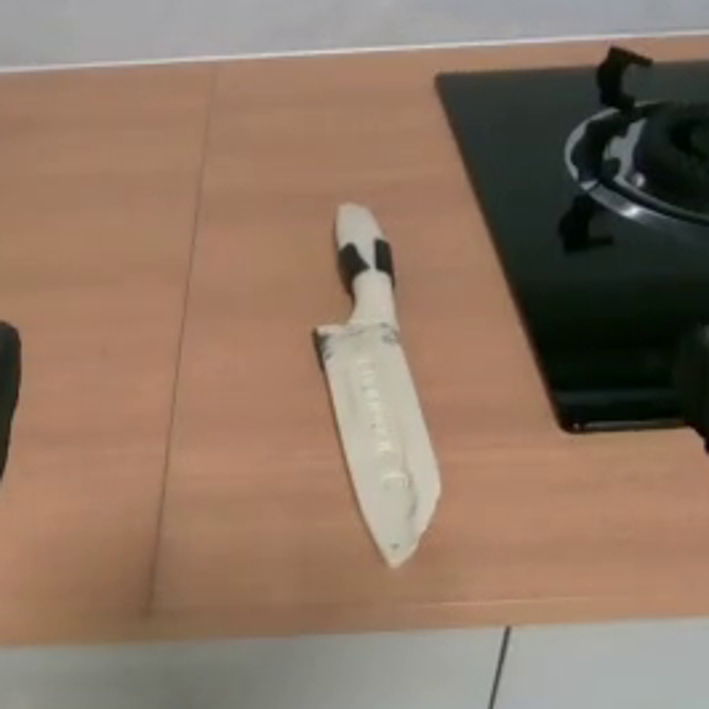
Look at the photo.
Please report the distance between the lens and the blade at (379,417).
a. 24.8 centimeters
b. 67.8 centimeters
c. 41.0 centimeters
c
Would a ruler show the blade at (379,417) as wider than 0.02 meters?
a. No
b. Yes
b
